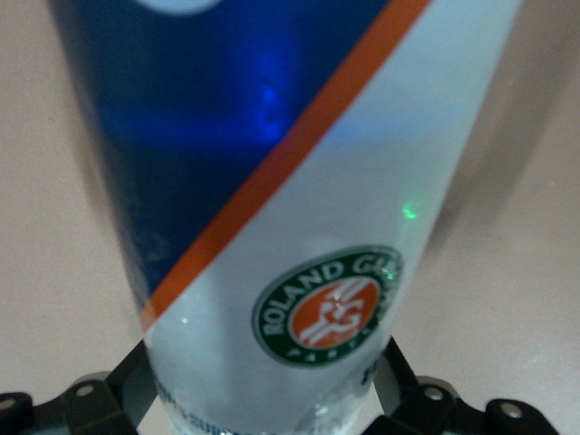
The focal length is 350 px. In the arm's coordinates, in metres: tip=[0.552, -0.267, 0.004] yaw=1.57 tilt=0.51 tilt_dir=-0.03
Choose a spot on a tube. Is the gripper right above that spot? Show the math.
Tube: pixel (299, 226)
Going straight down, the gripper lands at: (272, 331)
Offset right in the image: about 0.014 m
Offset up in the image: about 0.112 m
Image right, in the arm's axes = (cos(yaw), sin(yaw)) = (cos(1.57), sin(1.57)) = (0.001, 1.000)
Image up, in the arm's axes = (-sin(yaw), cos(yaw)) = (-1.000, 0.001)
Move = offset right * image right + offset up * image up = 0.014 * (0.001, 1.000) + 0.112 * (-1.000, 0.001) = (-0.112, 0.014) m
Goal = tip + move = (0.552, -0.267) + (-0.112, 0.014) = (0.440, -0.253) m
Distance to move = sqrt((-0.112)^2 + 0.014^2) = 0.113 m
Lined up (within 0.02 m)? 0.113 >= 0.02, so no
